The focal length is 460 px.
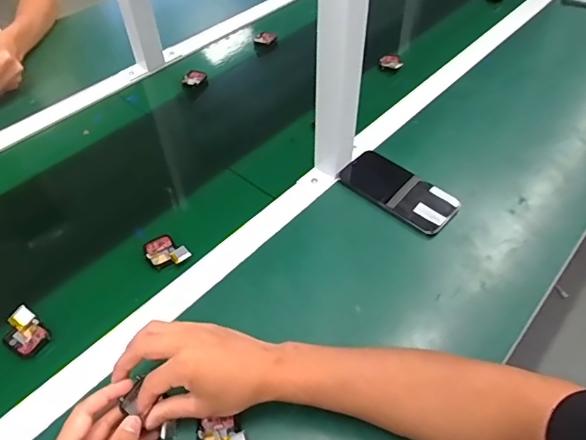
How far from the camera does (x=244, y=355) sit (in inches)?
15.64

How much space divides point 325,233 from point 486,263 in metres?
0.196

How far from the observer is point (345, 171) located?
641 millimetres

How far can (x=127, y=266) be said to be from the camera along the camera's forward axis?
1.815ft

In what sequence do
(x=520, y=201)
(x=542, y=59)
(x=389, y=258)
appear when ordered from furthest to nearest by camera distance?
(x=542, y=59), (x=520, y=201), (x=389, y=258)

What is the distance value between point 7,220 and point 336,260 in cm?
84.9

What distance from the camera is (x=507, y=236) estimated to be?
57.0 cm

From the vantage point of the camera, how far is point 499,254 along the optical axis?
0.558 metres

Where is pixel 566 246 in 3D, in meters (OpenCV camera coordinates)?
(0.342, 0.033, 0.572)

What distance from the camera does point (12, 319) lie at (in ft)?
1.622

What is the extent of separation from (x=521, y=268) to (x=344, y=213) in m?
0.223

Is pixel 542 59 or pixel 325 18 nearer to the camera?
pixel 325 18

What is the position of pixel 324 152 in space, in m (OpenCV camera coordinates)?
(0.043, -0.092, 0.624)

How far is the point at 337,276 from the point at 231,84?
38.8 centimetres

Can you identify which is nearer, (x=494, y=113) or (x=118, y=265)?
(x=118, y=265)

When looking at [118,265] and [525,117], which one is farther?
[525,117]

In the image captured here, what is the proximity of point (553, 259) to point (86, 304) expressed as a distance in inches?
22.00

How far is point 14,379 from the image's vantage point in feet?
1.549

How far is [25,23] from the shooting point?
0.846m

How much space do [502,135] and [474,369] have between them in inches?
16.33

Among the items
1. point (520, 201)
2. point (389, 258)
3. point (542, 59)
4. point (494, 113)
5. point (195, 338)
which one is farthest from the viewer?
point (542, 59)

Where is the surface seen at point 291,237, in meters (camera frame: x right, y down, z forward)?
(-0.002, 0.022, 0.567)

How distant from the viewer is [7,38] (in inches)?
31.77
